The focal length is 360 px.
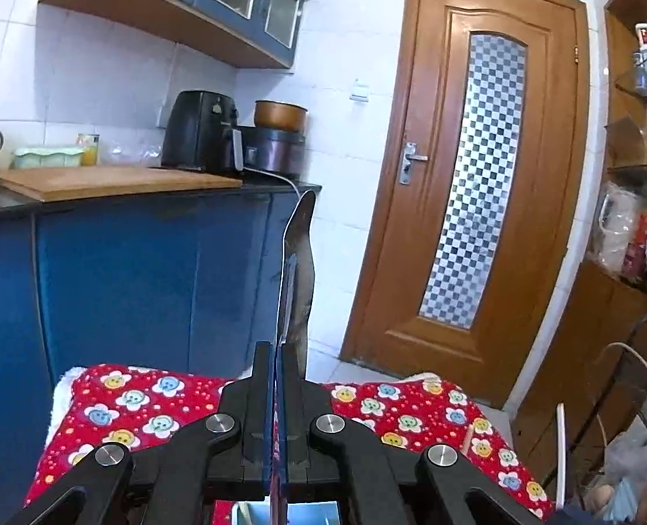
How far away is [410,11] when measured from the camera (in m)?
1.262

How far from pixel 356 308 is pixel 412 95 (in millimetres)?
973

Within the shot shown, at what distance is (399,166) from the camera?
144.3cm

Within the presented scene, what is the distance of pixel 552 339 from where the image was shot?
4.092ft

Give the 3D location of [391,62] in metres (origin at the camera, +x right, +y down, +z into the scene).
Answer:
(0.317, -0.859, 1.355)

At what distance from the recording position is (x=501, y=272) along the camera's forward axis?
1.389 meters

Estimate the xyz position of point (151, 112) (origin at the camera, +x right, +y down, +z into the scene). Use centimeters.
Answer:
(-64.1, -57.9, 116.1)

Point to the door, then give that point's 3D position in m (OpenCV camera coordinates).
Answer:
(471, 189), at (0.622, -0.299, 1.375)

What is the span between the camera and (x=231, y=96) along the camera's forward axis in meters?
1.596

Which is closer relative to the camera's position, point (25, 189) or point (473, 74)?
point (25, 189)

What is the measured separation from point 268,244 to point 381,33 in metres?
1.063

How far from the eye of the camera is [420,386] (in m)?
0.543

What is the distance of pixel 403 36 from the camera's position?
130.4 cm

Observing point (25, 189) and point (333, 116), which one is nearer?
point (25, 189)

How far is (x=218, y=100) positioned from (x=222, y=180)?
37.6 centimetres

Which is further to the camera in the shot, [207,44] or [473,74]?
[473,74]

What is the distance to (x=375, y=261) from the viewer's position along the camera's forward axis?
1.562 meters

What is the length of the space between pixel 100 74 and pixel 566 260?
1910 mm
